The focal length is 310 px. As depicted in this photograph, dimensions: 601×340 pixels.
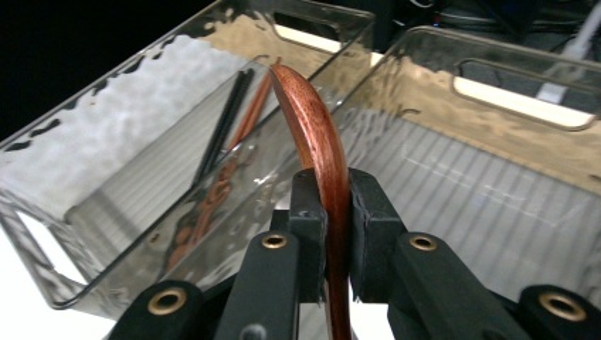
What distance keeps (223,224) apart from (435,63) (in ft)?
0.602

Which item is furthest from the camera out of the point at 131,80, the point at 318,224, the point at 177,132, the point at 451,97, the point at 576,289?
the point at 177,132

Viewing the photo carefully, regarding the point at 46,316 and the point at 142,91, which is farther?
the point at 142,91

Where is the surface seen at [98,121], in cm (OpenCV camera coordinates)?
(-16.7, -4.1, 25.3)

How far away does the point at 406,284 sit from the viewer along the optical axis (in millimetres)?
62

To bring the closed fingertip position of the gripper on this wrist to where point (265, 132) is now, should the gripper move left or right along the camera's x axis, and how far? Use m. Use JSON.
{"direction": "left", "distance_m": 0.029}

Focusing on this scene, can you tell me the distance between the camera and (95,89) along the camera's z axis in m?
0.242

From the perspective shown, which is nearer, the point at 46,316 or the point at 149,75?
the point at 46,316

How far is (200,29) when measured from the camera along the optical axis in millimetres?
289

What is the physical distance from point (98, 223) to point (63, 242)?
4.2 centimetres

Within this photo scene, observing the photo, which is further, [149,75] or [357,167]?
[149,75]

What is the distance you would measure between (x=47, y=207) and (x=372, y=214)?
0.280 meters

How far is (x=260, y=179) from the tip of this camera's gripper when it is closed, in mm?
93

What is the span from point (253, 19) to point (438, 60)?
193mm

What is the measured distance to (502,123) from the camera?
217 millimetres

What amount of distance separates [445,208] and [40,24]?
1.724ft

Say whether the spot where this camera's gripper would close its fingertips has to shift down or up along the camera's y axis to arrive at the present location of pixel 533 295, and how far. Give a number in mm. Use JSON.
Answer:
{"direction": "down", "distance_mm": 16}

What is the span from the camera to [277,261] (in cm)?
6.2

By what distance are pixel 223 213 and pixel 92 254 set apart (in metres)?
0.131

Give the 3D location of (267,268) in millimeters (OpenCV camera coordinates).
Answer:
(-6, 19, 60)

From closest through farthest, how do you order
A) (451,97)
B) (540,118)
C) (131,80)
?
(540,118) → (451,97) → (131,80)

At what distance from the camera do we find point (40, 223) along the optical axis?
21.6cm

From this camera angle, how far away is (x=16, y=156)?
220mm

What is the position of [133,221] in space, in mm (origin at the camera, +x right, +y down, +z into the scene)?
(-134, 41, 247)

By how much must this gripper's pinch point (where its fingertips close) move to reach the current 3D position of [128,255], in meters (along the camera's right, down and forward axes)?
(-0.089, 0.033, 0.030)

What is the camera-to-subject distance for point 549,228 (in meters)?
0.188

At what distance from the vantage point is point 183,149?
28.4 centimetres
